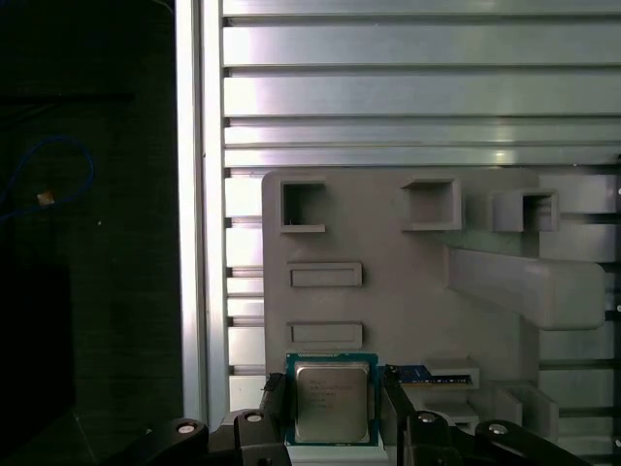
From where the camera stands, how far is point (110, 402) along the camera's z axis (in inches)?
46.42

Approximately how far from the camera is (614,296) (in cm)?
31.0

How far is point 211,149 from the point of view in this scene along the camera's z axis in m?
0.31

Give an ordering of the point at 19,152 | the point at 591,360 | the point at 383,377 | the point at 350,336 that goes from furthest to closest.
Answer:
1. the point at 19,152
2. the point at 591,360
3. the point at 350,336
4. the point at 383,377

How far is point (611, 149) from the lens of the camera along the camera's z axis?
30.6 cm

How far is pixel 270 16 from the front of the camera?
0.30m

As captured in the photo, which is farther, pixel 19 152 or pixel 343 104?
pixel 19 152

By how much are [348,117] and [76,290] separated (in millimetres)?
1167

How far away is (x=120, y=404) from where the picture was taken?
3.869 feet

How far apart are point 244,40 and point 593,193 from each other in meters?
0.31

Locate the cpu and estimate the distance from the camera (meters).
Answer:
(330, 398), 0.152 meters

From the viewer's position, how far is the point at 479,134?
30.7cm

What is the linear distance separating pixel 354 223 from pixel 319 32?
0.15 m

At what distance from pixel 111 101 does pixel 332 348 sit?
1170mm

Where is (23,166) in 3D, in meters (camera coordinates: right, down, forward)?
(-0.870, -0.219, 1.159)

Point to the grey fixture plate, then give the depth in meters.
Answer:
(388, 321), 0.303 meters

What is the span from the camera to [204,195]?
31.1cm

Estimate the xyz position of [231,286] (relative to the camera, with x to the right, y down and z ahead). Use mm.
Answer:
(-63, 39, 312)

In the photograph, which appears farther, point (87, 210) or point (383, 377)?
point (87, 210)
